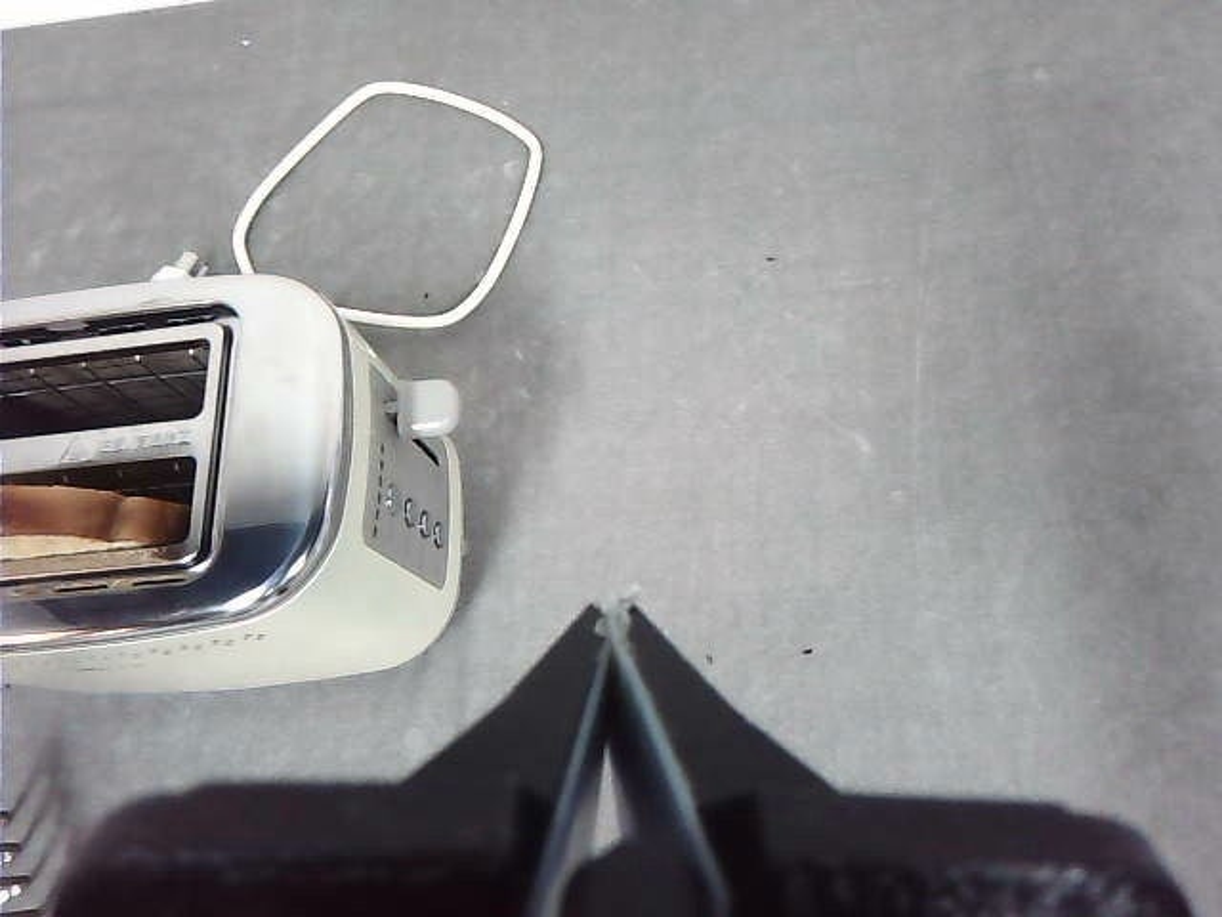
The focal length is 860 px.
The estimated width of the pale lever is 1.3 inches.
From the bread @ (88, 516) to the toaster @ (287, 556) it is 2.7 inches.
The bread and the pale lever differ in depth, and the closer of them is the bread.
